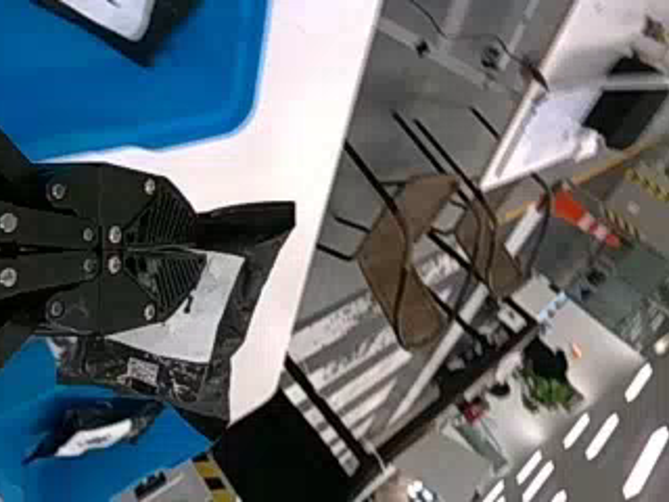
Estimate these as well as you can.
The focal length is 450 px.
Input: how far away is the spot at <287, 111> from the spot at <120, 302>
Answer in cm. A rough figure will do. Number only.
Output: 35
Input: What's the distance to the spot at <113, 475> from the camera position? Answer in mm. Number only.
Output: 607
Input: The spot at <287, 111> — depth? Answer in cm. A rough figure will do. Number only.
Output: 45
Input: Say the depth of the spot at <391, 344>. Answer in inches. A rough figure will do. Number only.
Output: 171
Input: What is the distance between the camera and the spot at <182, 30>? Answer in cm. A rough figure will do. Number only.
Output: 31
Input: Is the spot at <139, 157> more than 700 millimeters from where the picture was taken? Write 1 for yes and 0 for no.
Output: 0
